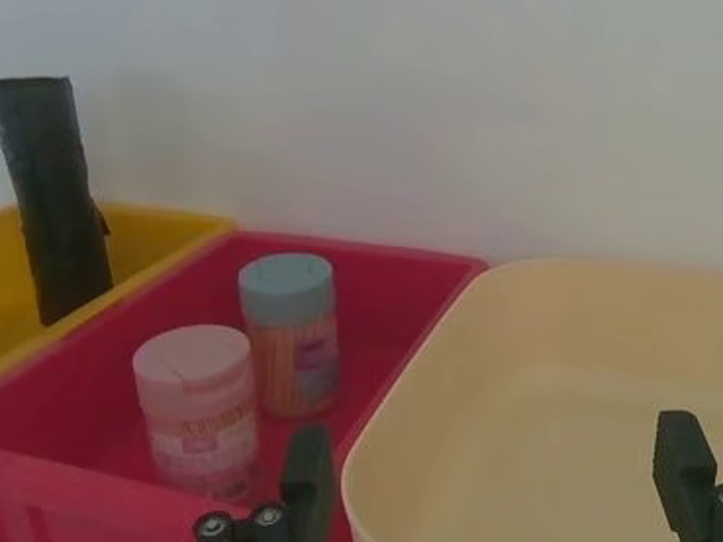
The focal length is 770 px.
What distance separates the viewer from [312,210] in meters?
0.503

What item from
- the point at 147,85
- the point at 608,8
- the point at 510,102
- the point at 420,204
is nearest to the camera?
the point at 608,8

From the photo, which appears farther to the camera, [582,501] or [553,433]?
[553,433]

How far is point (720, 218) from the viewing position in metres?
0.388

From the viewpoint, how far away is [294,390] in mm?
417

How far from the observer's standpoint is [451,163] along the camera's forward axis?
0.449 m

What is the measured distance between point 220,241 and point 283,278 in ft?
0.337

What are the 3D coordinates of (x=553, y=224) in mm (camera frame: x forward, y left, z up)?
(434, -111, 27)

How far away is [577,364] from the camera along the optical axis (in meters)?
0.432

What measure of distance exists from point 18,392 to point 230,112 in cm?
22.1

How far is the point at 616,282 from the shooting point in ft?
1.353

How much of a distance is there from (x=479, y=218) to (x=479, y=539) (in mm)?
191

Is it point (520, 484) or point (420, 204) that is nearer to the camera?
point (520, 484)

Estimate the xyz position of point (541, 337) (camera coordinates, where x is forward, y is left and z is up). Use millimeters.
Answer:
(433, -104, -38)

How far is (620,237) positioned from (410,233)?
0.420ft

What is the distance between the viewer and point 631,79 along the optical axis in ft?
1.258

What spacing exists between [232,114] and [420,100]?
0.129 meters

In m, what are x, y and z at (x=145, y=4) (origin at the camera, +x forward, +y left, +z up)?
(0.502, 0.132, 0.166)

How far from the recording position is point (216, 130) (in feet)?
1.683

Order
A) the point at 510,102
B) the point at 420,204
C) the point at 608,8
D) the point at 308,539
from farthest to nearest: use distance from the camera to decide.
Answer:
1. the point at 420,204
2. the point at 510,102
3. the point at 608,8
4. the point at 308,539

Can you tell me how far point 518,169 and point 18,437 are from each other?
0.927 ft

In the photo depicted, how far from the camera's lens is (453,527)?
34.5 cm

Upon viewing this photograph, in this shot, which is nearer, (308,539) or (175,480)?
(308,539)
